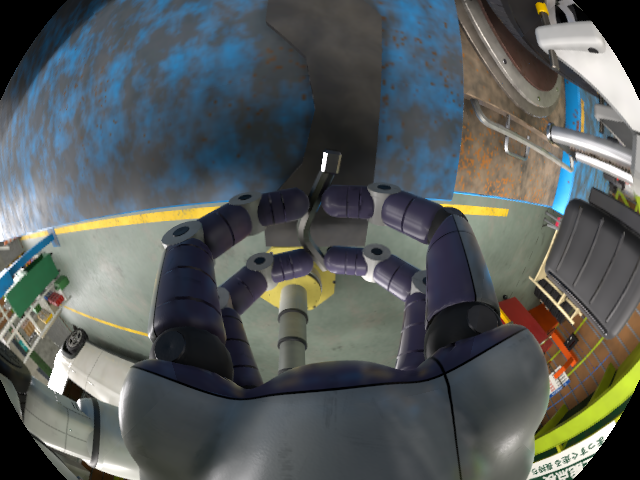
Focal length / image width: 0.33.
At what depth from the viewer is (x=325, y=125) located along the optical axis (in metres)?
0.19

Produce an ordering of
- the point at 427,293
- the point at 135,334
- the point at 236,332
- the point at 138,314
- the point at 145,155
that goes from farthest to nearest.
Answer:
the point at 135,334 → the point at 138,314 → the point at 145,155 → the point at 236,332 → the point at 427,293

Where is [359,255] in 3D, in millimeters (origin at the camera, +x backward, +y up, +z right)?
(-179, -13, 34)

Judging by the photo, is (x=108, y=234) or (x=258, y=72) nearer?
(x=258, y=72)

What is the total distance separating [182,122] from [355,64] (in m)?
0.20

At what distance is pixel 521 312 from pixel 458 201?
1.75 metres

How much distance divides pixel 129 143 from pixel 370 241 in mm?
1325

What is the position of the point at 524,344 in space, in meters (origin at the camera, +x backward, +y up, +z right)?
(-0.029, -0.026, 0.050)

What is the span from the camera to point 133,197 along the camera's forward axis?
0.704 ft

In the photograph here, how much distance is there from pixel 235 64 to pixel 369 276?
0.26 m

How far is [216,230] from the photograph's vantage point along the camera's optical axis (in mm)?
117

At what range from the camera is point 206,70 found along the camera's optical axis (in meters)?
0.16

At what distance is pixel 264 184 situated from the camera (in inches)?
9.05

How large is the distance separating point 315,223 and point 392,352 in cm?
241.0

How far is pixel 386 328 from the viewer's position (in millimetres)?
1831

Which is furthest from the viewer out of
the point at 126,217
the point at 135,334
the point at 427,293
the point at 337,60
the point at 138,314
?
the point at 135,334

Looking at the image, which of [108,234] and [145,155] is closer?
[145,155]

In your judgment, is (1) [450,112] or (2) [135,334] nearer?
(1) [450,112]

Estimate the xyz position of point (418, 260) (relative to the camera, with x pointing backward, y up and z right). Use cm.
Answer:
(-146.8, -15.5, 74.5)

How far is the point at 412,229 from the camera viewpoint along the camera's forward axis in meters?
0.12

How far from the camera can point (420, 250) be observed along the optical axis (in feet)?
4.68

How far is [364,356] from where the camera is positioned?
2057 mm

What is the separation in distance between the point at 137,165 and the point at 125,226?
62.80 inches
